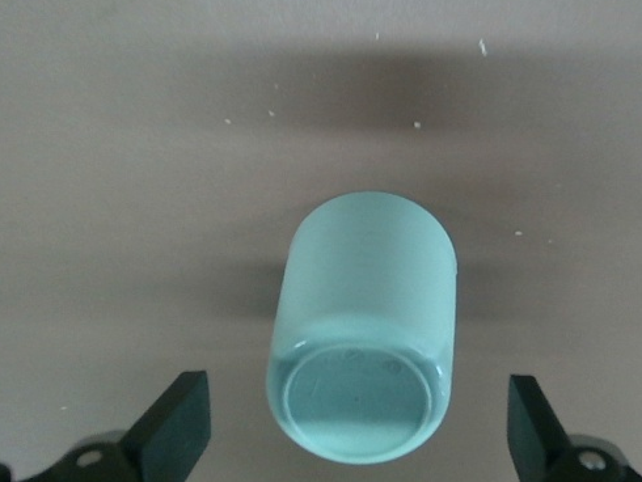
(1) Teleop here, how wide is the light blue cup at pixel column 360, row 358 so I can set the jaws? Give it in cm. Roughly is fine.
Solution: Around 6 cm
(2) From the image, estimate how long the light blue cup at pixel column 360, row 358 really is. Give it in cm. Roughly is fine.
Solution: Around 10 cm
